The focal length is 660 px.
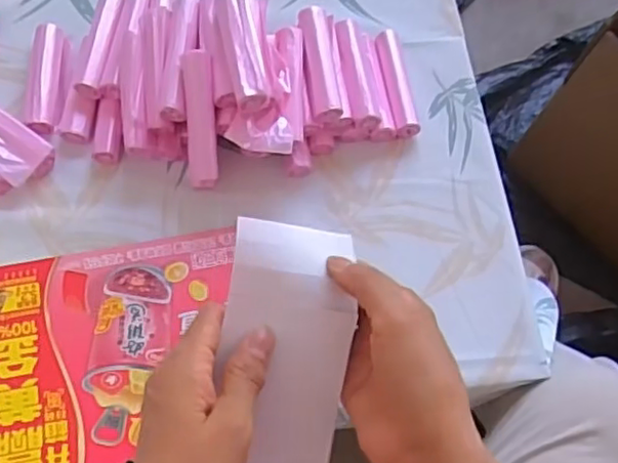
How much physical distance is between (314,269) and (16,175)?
1.266 ft

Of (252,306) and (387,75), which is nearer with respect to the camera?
(252,306)

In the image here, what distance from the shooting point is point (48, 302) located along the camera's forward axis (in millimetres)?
610

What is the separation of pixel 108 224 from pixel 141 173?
0.233 feet

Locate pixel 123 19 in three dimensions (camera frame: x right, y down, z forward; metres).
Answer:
(-0.196, -0.223, 0.685)

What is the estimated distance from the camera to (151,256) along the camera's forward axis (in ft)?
2.094

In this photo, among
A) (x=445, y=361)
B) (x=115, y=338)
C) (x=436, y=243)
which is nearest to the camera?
(x=445, y=361)

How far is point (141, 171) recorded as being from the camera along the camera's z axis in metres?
0.678

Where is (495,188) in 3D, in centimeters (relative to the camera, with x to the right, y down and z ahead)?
(19.4, -4.5, 70.0)

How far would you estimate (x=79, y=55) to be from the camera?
707mm

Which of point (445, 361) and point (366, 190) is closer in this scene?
point (445, 361)

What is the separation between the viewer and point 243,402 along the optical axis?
0.351m

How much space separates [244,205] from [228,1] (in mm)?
198

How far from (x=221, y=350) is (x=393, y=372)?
9.7cm

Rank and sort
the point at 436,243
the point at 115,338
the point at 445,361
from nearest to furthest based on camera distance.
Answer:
the point at 445,361 < the point at 115,338 < the point at 436,243

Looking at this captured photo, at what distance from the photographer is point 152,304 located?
0.620m

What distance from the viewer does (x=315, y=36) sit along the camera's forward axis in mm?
674

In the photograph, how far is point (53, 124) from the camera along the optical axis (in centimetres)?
67.0

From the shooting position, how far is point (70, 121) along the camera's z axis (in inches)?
26.45

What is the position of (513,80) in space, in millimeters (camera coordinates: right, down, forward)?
(384, -284, 1260)

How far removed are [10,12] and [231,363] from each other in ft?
1.849

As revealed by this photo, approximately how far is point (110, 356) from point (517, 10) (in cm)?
116.1

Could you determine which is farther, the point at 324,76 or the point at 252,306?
the point at 324,76
